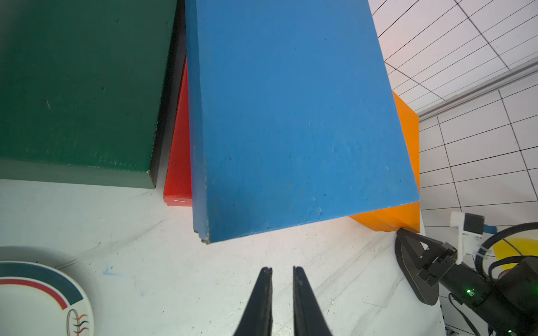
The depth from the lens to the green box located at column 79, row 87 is 18.8 centimeters.
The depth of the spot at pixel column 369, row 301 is 47.4 centimeters.
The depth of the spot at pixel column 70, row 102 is 18.3 centimeters.
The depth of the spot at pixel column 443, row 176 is 68.9 centimeters.
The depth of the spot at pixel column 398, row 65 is 53.2 centimeters.
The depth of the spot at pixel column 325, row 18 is 21.7 centimeters.
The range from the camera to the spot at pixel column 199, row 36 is 13.4 centimeters.
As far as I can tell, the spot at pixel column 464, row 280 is 33.1 centimeters from the camera.
